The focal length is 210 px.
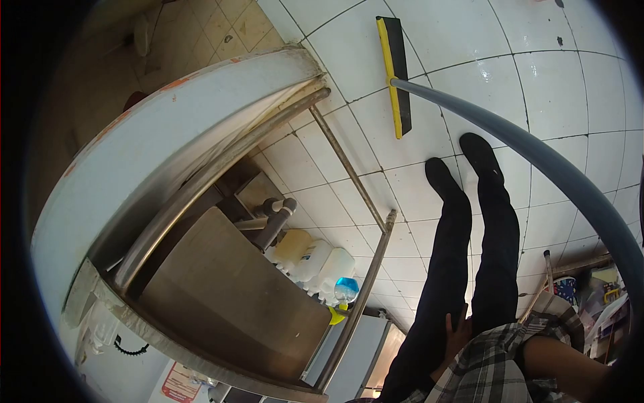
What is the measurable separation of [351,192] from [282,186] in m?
0.42

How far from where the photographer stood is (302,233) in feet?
4.68

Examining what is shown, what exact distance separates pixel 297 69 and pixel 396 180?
0.55m

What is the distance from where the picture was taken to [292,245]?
137.6 cm

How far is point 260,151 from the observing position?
3.429 feet

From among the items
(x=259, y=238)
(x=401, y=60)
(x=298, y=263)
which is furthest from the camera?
(x=298, y=263)

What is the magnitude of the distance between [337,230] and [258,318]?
0.87 m

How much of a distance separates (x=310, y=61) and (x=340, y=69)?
0.10 m

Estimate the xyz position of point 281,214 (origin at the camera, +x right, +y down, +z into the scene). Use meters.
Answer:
(-0.237, 0.058, 0.785)

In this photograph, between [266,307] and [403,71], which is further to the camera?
[403,71]

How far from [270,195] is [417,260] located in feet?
3.45

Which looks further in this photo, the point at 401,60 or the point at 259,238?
the point at 259,238

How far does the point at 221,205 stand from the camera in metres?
1.28

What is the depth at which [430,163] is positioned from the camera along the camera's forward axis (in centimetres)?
69.3

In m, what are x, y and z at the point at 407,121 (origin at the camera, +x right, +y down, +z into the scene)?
(0.210, -0.254, 0.610)

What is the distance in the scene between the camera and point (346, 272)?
1.32 meters

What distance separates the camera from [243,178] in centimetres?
118.1

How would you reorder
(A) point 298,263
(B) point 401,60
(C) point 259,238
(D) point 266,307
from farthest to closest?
(A) point 298,263, (C) point 259,238, (B) point 401,60, (D) point 266,307

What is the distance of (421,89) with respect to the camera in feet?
0.94

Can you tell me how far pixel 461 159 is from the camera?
2.030ft

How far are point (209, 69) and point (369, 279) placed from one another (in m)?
0.80

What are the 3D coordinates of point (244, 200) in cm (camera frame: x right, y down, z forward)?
(-54.2, 0.2, 105.4)
